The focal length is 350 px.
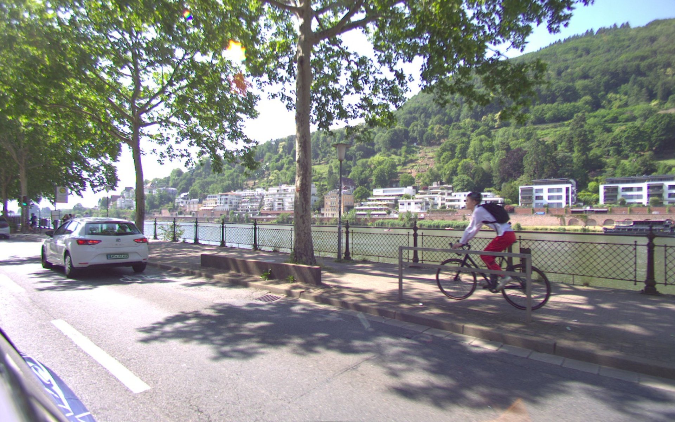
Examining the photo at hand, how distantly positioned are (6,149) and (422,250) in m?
43.8

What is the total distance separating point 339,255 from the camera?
1107cm

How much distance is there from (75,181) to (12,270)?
31.4 meters

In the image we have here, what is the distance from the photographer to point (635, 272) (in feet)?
22.1

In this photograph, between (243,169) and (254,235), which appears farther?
(243,169)

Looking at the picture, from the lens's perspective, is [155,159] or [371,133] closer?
[371,133]

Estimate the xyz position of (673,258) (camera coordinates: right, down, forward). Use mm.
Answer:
(6223, 856, 6395)

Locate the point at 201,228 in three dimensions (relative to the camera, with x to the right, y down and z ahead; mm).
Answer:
(-6701, 918, 17921)

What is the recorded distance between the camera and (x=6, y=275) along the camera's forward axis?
8.15 m

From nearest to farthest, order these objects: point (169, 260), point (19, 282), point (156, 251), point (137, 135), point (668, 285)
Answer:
point (668, 285), point (19, 282), point (156, 251), point (169, 260), point (137, 135)

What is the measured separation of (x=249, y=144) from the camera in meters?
20.7

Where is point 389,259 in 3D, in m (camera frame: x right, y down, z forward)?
(1.73, 1.44, 10.55)

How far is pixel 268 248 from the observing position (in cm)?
1419

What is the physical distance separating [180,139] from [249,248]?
1123 cm

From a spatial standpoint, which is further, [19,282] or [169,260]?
[169,260]

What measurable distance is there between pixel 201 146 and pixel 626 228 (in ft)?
60.6

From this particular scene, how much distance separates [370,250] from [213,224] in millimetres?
9225

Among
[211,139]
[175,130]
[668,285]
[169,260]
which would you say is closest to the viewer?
[668,285]

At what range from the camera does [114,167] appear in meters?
37.6

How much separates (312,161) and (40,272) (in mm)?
7305

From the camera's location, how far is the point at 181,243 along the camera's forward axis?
1644 centimetres

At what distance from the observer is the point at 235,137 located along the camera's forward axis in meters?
22.0

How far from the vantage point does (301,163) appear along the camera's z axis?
31.3ft
